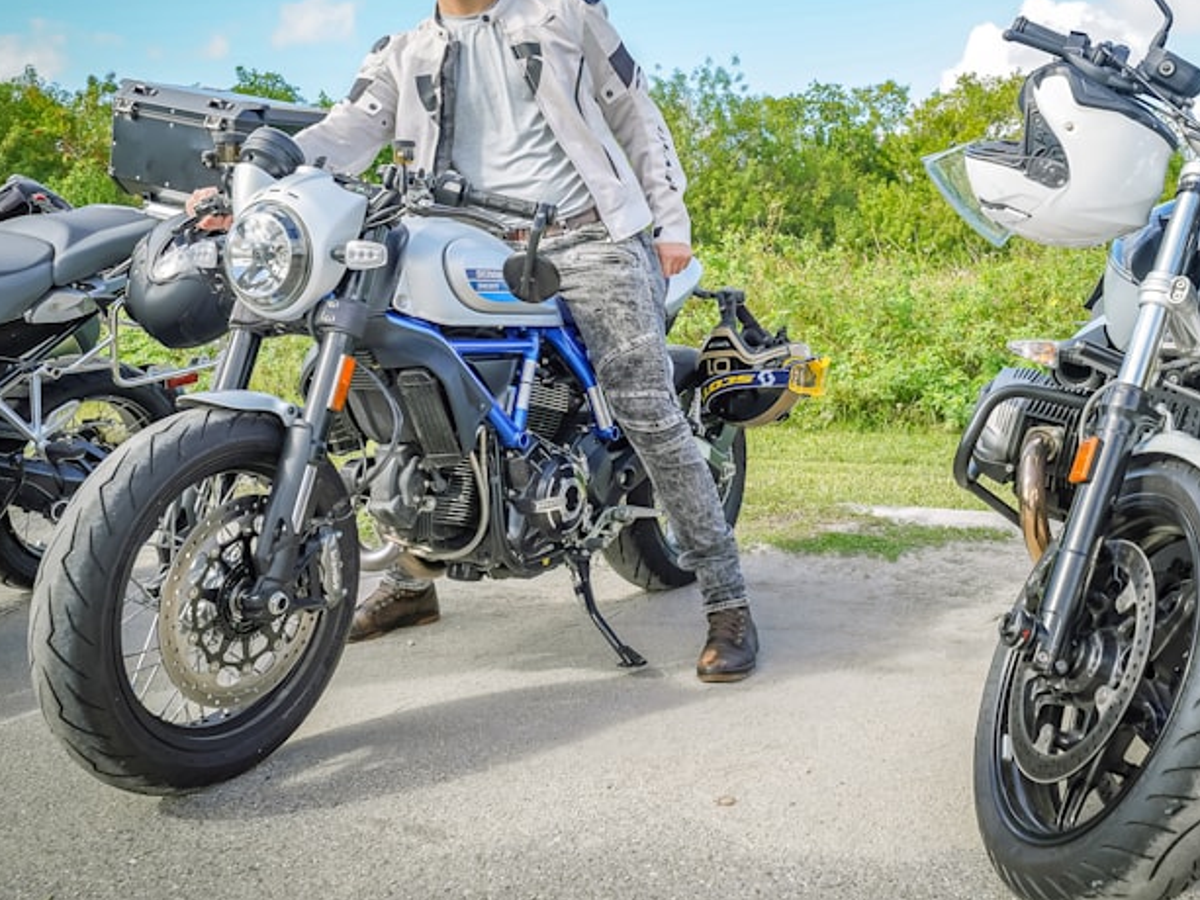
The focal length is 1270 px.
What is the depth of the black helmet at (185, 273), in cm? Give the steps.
Edges: (180, 214), (179, 348)
Real size ≈ 34.7 cm
Size in pixels = sqrt((180 - 179)^2 + (348 - 214)^2) = 134 px
Depth = focal length * real size / size in pixels = 1270 * 34.7 / 134 = 328.9 cm
